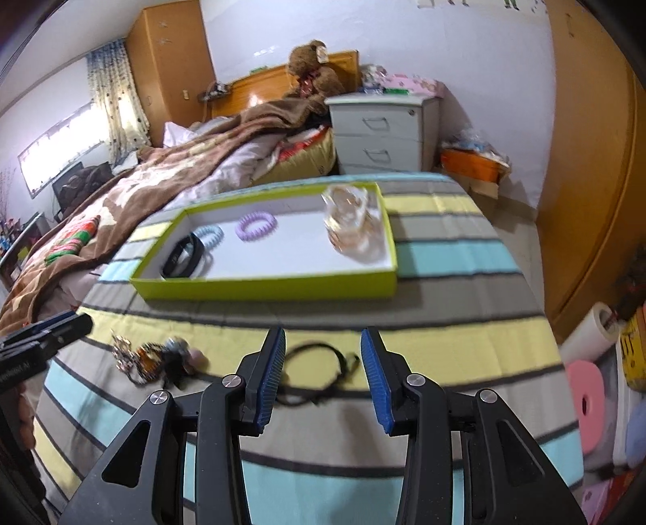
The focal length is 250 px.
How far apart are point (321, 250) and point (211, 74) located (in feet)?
7.938

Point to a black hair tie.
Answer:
(318,365)

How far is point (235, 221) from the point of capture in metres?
0.321

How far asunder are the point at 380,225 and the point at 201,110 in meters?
2.270

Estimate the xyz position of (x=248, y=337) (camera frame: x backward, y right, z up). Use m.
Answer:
(-0.189, -0.058, -0.053)

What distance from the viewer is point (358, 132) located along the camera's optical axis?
0.888m

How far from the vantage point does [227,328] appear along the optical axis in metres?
0.197

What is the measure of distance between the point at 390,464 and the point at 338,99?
107.5cm

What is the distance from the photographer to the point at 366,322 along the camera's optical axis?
184mm

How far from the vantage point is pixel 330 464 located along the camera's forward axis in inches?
4.46

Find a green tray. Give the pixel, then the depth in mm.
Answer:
(266, 290), 199 mm

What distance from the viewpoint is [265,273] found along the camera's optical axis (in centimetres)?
23.7

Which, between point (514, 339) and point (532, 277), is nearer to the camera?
point (514, 339)

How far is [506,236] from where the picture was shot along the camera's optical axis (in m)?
0.940

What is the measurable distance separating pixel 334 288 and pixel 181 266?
194 mm

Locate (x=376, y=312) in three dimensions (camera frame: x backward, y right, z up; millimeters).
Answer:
(-189, 43, -32)

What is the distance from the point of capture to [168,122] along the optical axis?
1.509 metres

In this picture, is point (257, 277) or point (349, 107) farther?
point (349, 107)

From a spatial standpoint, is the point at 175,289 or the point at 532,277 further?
the point at 532,277
